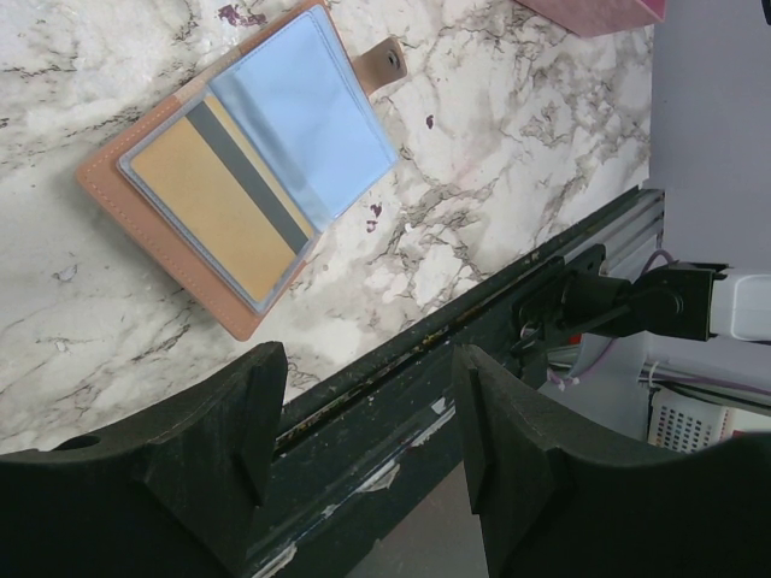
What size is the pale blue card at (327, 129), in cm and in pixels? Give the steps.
Actual size: about 9.3 cm
Edge pixels: (263, 43), (369, 185)
Size in pixels = sqrt((369 - 263)^2 + (185 - 43)^2) = 177 px
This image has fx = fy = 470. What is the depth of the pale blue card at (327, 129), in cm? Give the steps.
Distance = focal length * actual size / size in pixels = 470 * 9.3 / 177 = 24.7 cm
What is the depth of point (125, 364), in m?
0.22
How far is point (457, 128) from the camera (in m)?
0.36
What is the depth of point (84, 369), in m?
0.21
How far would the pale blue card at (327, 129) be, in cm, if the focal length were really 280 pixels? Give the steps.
Distance = focal length * actual size / size in pixels = 280 * 9.3 / 177 = 14.7 cm
